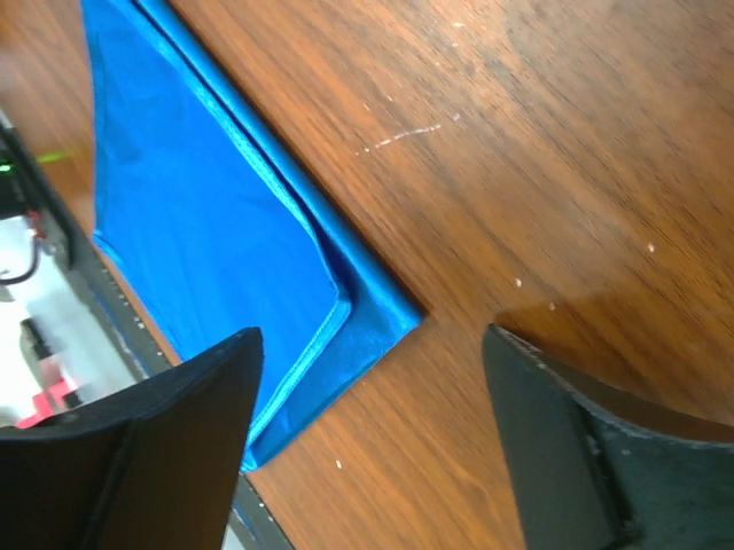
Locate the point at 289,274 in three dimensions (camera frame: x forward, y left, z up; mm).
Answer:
(213, 41, 4)

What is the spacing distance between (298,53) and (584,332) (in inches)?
5.25

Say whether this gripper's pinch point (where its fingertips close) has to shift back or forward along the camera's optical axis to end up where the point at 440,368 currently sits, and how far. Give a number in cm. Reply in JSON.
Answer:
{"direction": "forward", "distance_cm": 2.5}

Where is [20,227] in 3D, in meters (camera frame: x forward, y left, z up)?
(0.586, 0.468, 0.072)

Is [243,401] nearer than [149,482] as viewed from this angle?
No

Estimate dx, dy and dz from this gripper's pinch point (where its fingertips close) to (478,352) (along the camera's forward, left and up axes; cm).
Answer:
(0.9, -3.7, -0.7)

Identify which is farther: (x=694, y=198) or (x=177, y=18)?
(x=177, y=18)

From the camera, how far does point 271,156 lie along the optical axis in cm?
18.2

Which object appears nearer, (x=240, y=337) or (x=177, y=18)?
(x=240, y=337)

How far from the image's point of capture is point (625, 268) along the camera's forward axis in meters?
0.115

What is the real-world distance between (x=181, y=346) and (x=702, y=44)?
0.357m

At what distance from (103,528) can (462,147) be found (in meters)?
0.120

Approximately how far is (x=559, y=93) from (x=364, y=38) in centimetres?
6.4

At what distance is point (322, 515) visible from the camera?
0.307 m

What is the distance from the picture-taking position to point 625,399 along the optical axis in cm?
8.5

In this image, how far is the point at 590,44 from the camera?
10.1 centimetres

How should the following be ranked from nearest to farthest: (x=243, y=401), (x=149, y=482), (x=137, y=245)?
1. (x=149, y=482)
2. (x=243, y=401)
3. (x=137, y=245)

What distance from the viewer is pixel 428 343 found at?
0.567 feet

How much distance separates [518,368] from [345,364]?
0.111 m

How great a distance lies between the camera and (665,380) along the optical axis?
11.9 cm

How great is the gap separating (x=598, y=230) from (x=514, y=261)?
2.6cm

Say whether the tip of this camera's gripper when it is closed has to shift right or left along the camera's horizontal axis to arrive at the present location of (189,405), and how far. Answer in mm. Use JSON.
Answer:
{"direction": "left", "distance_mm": 36}

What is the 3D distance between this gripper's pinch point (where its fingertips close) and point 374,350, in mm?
40

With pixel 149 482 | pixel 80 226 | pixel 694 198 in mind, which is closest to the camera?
pixel 149 482

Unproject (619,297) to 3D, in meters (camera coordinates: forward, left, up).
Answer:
(0.119, -0.065, -0.004)

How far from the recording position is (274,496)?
0.358 m

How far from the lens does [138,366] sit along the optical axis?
17.88 inches
